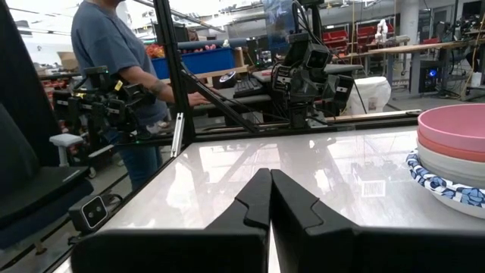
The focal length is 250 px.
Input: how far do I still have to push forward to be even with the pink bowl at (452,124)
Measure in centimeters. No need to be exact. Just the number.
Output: 29
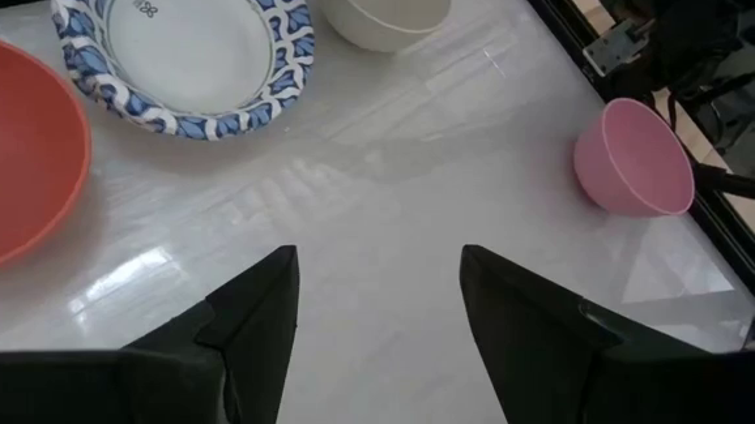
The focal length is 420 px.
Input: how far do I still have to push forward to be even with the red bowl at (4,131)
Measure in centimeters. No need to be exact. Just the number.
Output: 18
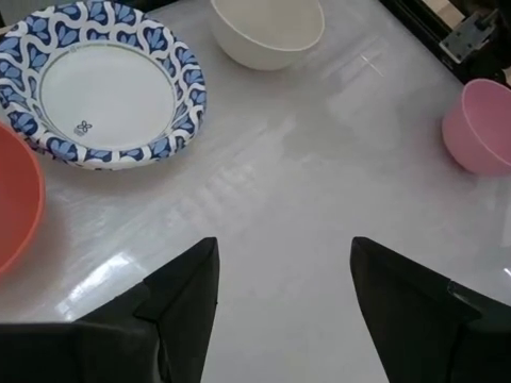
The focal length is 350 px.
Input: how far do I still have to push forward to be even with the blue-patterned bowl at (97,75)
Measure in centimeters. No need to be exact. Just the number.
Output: 28
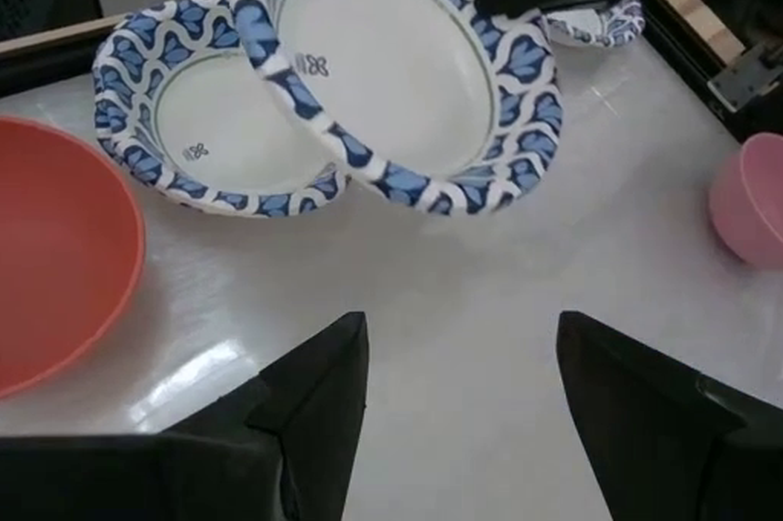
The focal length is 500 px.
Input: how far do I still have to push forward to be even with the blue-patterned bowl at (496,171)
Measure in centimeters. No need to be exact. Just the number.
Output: 14
